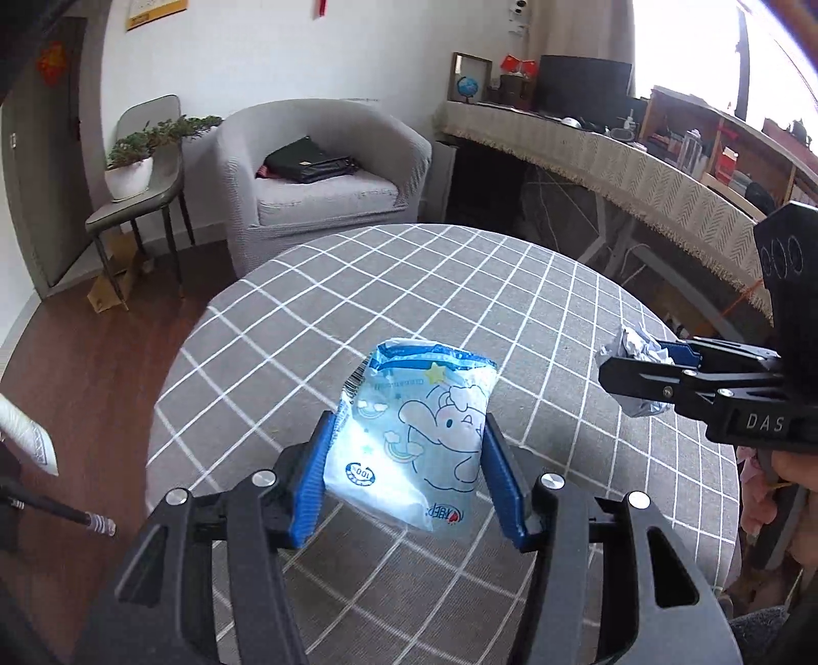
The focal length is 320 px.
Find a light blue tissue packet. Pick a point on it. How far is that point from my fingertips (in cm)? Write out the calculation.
Where the fingertips would meet: pixel (405, 421), depth ≈ 13.1 cm
Light blue tissue packet: pixel (407, 435), depth ≈ 10.8 cm
Ahead = object depth - fingertip depth = 10.8 - 13.1 = -2.3 cm
Right of the fingertips ≈ 0.1 cm
Down from the fingertips ≈ -0.1 cm
Straight-line distance = sqrt(ahead^2 + right^2 + down^2) = sqrt((-2.3)^2 + 0.1^2 + (-0.1)^2) = 2.3 cm
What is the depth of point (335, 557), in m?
0.112
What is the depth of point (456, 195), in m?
1.421
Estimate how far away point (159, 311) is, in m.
0.942
